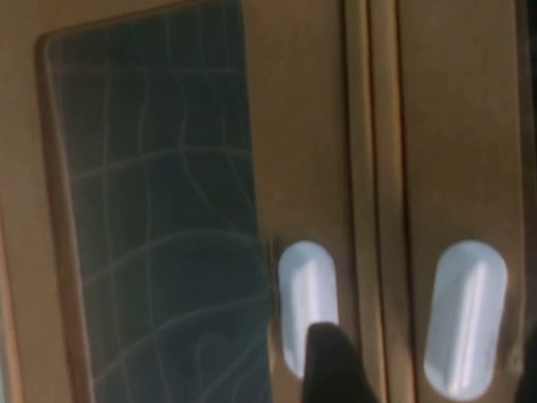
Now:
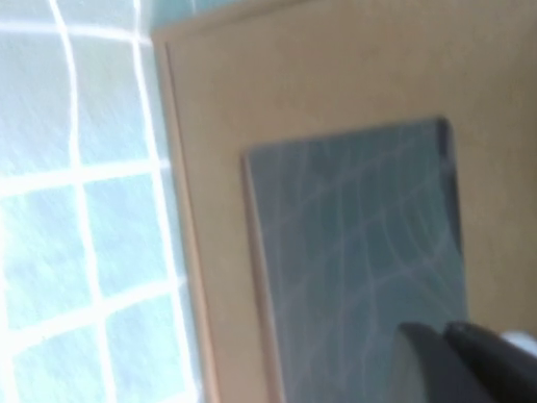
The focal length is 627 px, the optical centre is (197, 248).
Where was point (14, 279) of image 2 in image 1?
out of view
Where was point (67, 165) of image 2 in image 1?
out of view
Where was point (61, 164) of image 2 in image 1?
out of view
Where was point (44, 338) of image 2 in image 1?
out of view
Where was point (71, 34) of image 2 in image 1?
out of view
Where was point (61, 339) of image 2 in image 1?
out of view
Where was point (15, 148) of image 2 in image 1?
out of view
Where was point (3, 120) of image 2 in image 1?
out of view
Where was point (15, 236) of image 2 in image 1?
out of view
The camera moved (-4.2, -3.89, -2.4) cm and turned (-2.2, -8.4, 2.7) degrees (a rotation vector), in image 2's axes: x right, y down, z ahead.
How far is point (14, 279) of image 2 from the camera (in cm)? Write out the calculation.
Match in image 1: out of view, so can't triangulate
Estimated depth ≈ 19.5 cm
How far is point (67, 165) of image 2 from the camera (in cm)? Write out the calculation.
Match in image 1: out of view, so can't triangulate
Estimated depth ≈ 21.5 cm
